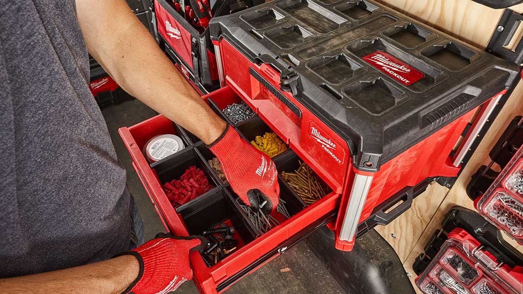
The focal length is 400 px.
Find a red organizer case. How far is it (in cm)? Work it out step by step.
Pixel: (323, 161)
Edges: (225, 80), (457, 174)
Apparent size = sqrt((457 - 225)^2 + (174 - 80)^2) = 250 px
Physical size: about 54.6 cm
Distance = focal length * physical size / apparent size = 400 * 54.6 / 250 = 87.4 cm
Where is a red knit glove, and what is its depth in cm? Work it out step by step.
Pixel: (248, 171)
Edges: (221, 134), (274, 208)
Apparent size = sqrt((274 - 221)^2 + (208 - 134)^2) = 91 px
Physical size: about 20.3 cm
Distance = focal length * physical size / apparent size = 400 * 20.3 / 91 = 89.2 cm
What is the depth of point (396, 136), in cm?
70.5
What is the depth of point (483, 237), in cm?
98.2
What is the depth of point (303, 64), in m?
0.824
